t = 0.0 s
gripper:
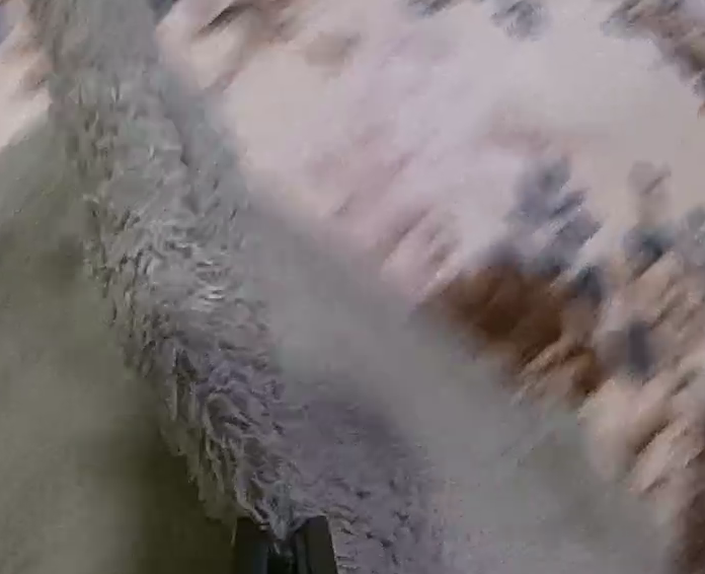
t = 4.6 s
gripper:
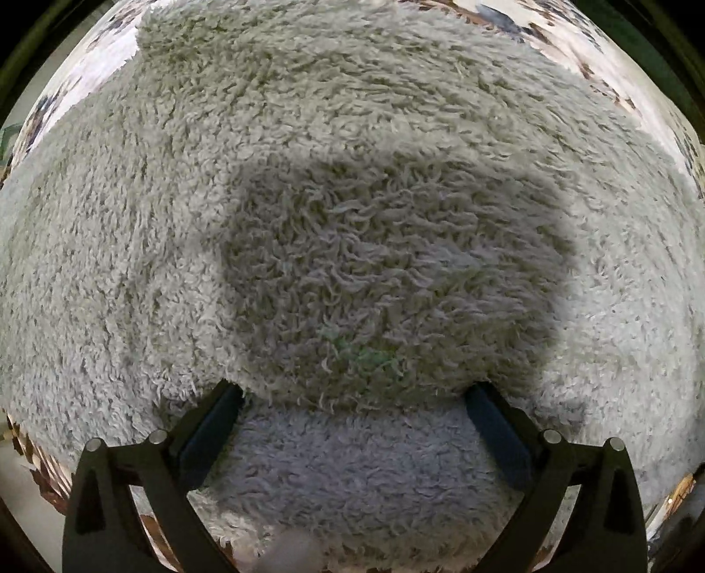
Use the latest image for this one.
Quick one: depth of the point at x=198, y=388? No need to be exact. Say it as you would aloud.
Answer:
Four inches
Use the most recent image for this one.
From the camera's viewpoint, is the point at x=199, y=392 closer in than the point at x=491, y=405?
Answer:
No
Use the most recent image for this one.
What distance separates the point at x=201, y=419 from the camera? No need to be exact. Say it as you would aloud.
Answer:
Three inches
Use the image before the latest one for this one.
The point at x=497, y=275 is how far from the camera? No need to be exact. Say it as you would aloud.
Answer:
Fifteen inches
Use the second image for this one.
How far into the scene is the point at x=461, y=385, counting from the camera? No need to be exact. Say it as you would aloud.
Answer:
Four inches
